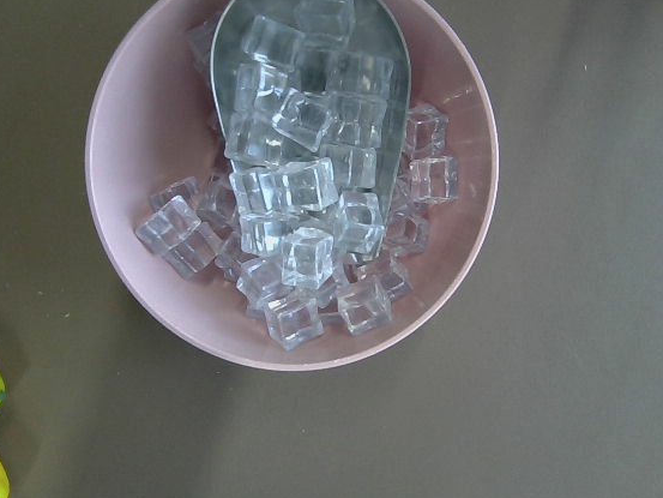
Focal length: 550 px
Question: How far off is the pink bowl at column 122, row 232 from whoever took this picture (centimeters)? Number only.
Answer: 29.1

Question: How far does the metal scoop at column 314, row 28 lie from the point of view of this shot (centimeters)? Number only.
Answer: 27.2

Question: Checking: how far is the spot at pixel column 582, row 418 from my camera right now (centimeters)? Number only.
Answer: 37.0

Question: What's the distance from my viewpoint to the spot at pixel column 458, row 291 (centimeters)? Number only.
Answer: 36.8

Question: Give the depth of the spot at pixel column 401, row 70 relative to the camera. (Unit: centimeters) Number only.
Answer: 26.4

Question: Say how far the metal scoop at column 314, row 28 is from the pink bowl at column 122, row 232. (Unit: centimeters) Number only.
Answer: 14.3

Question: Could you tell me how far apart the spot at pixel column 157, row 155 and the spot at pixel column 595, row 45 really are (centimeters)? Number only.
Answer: 28.1

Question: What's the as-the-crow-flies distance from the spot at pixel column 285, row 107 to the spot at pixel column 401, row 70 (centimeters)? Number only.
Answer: 5.9

